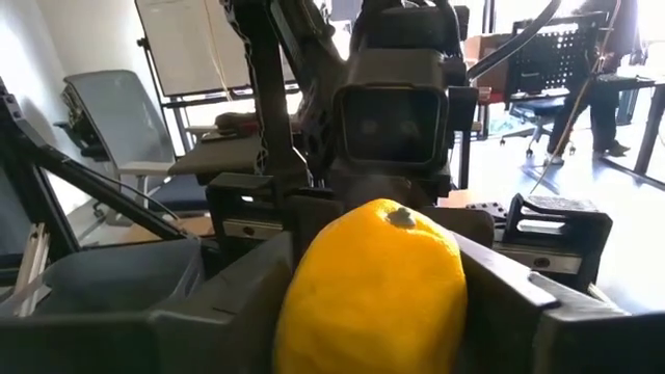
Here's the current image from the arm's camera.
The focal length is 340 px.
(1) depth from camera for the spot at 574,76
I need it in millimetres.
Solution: 1993 mm.
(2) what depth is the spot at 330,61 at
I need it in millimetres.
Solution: 311 mm.
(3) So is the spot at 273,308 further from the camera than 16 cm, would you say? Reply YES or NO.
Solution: NO.
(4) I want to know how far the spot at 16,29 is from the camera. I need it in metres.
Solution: 2.311 m.
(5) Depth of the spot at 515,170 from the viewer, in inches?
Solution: 117.3 in.
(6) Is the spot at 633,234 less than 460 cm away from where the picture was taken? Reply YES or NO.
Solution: YES.
